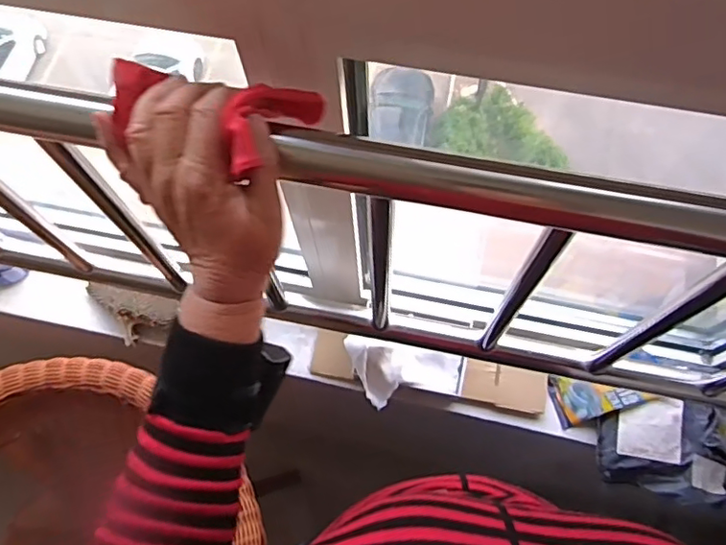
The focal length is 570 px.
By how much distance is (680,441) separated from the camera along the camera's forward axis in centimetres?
73.6

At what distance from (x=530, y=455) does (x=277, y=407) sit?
2.127ft

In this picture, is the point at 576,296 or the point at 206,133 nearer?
the point at 206,133

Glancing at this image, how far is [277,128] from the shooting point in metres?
0.39

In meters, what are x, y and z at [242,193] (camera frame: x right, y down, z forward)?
(-0.076, -0.050, 0.362)

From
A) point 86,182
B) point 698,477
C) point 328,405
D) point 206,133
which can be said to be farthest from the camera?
point 328,405

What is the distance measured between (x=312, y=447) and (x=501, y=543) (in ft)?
4.15

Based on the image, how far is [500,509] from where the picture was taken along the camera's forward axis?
1.195 feet

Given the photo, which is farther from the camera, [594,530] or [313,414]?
[313,414]

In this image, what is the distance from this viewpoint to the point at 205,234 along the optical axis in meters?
0.36

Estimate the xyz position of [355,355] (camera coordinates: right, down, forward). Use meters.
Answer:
(-0.010, 0.113, 0.779)

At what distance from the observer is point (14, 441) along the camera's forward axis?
3.036 feet

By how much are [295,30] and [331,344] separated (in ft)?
1.82

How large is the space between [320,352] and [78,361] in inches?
13.98

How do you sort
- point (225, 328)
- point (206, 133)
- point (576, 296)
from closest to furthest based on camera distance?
point (206, 133) → point (225, 328) → point (576, 296)

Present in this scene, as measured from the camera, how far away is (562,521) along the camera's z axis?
0.36m

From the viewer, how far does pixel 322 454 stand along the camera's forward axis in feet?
5.04

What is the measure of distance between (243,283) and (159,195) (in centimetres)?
7.8

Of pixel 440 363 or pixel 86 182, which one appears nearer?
pixel 86 182

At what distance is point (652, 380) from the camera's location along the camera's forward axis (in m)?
0.69

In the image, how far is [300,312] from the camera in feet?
2.36

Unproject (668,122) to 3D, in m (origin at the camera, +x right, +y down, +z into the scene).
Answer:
(0.285, -0.140, 0.530)

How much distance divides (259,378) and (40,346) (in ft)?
6.00
